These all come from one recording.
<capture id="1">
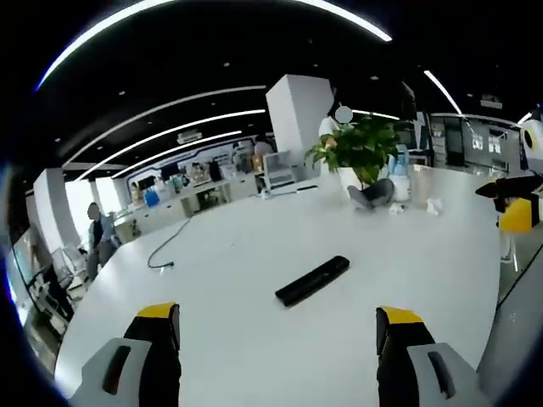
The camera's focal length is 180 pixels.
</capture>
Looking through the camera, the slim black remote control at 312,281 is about 0.29m away.
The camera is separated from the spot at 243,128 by 4.61m.
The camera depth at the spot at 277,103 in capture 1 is 2.97m.
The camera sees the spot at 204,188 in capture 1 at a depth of 2.75m.
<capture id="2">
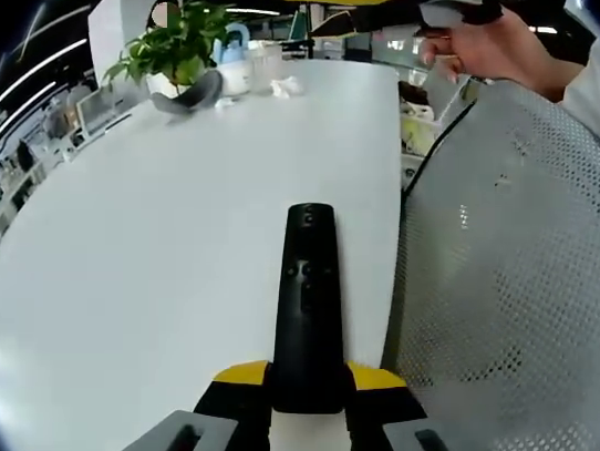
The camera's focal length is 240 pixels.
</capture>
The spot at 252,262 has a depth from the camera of 0.17m.
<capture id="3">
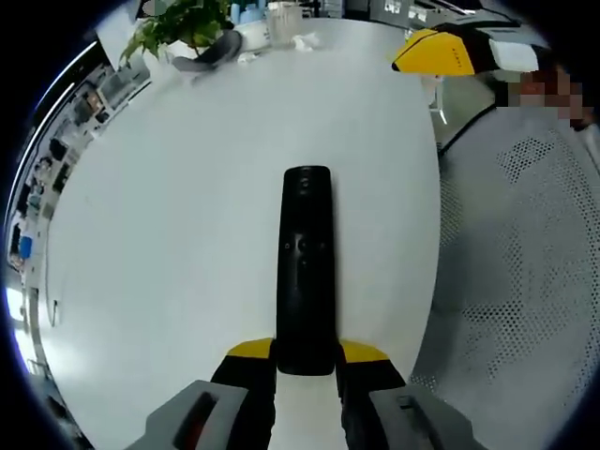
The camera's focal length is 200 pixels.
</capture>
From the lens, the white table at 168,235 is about 0.15m away.
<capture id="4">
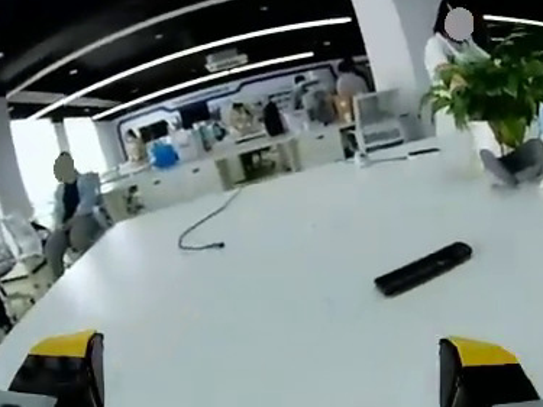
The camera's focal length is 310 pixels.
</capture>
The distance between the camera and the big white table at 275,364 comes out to 0.30m.
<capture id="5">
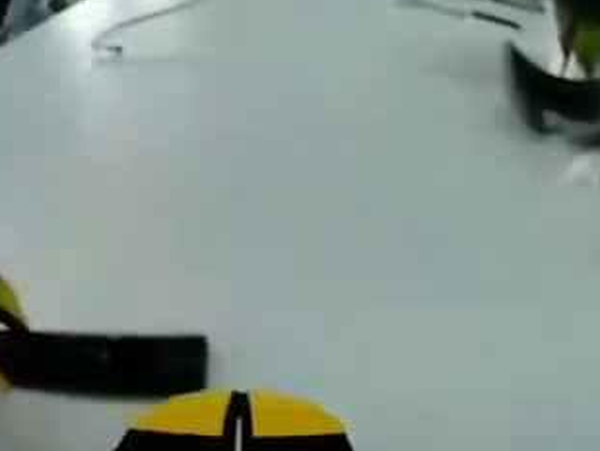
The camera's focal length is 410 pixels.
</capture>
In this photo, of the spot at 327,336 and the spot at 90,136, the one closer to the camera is the spot at 327,336.
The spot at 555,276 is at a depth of 0.27m.
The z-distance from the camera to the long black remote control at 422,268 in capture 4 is 0.36m.
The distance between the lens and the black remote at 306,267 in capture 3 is 0.12m.
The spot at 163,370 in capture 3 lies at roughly 0.11m from the camera.
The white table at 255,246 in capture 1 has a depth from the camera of 0.48m.
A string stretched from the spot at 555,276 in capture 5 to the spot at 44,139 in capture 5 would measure 0.54m.
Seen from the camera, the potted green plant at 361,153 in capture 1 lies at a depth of 0.55m.
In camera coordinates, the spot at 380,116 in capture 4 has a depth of 2.73m.
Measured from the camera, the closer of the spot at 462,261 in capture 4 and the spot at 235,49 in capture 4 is the spot at 462,261 in capture 4.
